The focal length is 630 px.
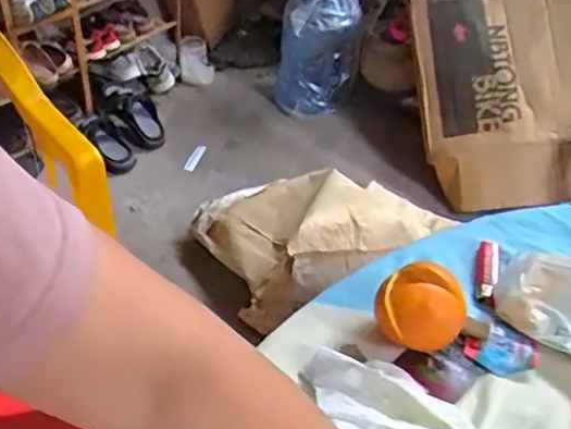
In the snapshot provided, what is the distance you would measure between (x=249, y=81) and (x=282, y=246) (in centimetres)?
131.5

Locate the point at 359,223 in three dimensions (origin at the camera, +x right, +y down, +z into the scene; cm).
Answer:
(16.8, 2.2, 145.8)

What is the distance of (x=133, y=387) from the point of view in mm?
267

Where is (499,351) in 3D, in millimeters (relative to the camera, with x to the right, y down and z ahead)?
(188, 121, 567)

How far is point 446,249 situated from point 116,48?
6.288ft

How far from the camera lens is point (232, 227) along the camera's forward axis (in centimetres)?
173.0

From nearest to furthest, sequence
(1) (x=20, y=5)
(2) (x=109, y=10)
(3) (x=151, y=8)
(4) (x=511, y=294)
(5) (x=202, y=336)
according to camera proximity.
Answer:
(5) (x=202, y=336) → (4) (x=511, y=294) → (1) (x=20, y=5) → (2) (x=109, y=10) → (3) (x=151, y=8)

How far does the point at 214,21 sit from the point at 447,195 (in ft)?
4.448

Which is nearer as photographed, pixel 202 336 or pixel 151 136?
pixel 202 336

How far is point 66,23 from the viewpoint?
81.23 inches

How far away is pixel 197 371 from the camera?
274mm

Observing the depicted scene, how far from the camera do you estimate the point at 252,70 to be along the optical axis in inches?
106.57

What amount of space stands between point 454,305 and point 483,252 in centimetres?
14.0

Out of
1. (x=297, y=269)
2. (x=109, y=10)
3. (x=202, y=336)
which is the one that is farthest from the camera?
(x=109, y=10)

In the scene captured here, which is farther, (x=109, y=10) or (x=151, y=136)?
(x=109, y=10)

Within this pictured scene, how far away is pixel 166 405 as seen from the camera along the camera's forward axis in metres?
0.275

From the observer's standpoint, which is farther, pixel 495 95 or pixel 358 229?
pixel 495 95

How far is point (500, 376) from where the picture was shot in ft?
1.814

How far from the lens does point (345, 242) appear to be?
1.420 meters

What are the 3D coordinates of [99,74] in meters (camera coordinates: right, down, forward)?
(-0.670, -0.502, 2.215)

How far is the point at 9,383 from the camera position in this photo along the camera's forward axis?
0.843 feet

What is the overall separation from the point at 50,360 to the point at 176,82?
241.3 centimetres

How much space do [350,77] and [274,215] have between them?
0.806 m
